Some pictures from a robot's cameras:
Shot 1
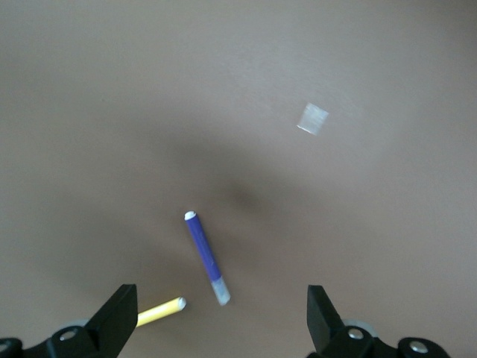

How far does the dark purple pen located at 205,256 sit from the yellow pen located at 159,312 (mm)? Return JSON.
{"estimate_mm": 110}
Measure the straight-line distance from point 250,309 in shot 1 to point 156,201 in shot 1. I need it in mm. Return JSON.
{"estimate_mm": 194}
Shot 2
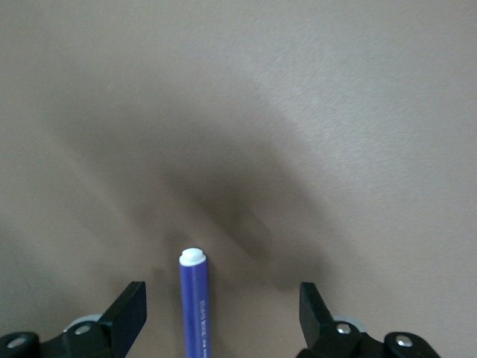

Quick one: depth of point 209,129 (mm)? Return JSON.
{"estimate_mm": 157}
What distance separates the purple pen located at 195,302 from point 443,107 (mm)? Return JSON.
{"estimate_mm": 169}
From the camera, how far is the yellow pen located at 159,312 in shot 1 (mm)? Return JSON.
{"estimate_mm": 397}
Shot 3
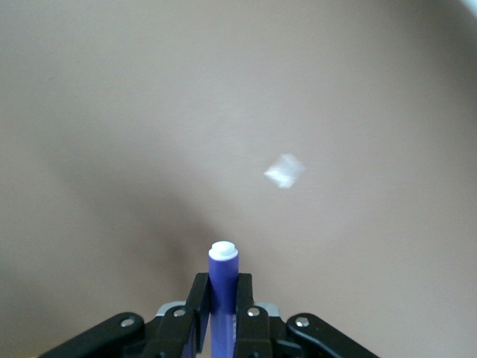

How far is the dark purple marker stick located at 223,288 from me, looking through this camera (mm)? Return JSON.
{"estimate_mm": 149}
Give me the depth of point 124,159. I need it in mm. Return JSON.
{"estimate_mm": 296}
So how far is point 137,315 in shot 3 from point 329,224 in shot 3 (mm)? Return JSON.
{"estimate_mm": 243}
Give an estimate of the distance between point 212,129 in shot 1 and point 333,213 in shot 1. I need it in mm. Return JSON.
{"estimate_mm": 179}
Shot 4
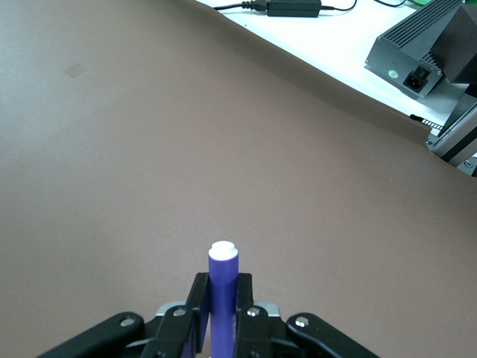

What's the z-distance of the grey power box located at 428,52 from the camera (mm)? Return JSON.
{"estimate_mm": 447}
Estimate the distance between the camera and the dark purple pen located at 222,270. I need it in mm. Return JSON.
{"estimate_mm": 147}
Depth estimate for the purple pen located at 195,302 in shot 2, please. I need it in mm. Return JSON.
{"estimate_mm": 167}
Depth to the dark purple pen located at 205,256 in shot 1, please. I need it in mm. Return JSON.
{"estimate_mm": 375}
